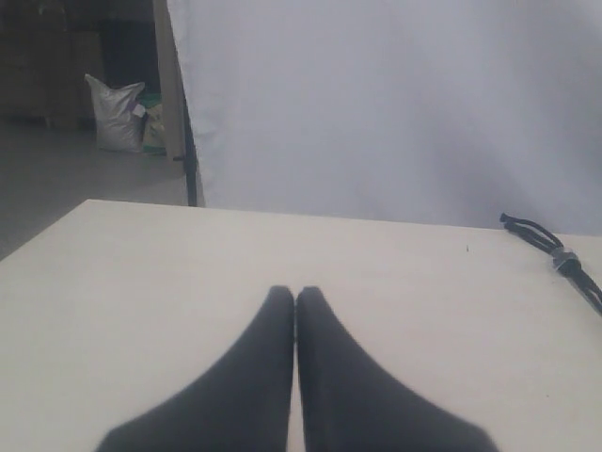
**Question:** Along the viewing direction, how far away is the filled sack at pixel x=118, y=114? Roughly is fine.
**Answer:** 293 cm.

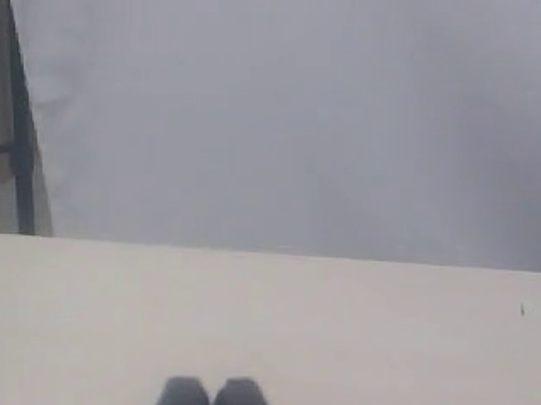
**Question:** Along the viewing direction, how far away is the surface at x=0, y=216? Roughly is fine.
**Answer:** 242 cm.

